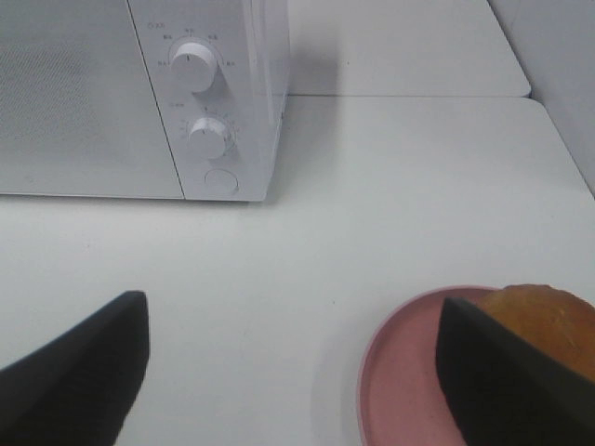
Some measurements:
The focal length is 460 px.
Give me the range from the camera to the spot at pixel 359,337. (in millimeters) 411 millimeters
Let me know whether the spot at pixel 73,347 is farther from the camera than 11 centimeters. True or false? false
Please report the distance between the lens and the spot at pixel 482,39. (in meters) 0.783 meters
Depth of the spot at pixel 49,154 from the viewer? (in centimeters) 48.8 centimeters
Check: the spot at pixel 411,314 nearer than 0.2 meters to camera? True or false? false
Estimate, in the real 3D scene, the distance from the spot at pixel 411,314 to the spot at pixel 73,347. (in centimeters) 36.4 centimeters
